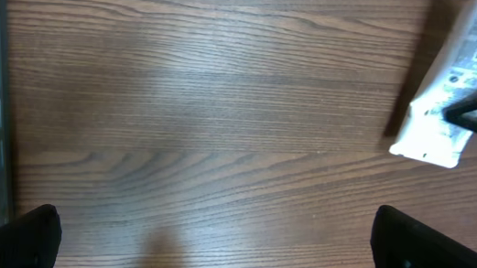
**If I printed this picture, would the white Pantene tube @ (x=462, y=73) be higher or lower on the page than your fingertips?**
higher

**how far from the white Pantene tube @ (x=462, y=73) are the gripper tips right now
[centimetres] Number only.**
36.4

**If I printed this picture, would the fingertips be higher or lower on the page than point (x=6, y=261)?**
higher

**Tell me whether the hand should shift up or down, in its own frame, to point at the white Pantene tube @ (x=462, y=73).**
down

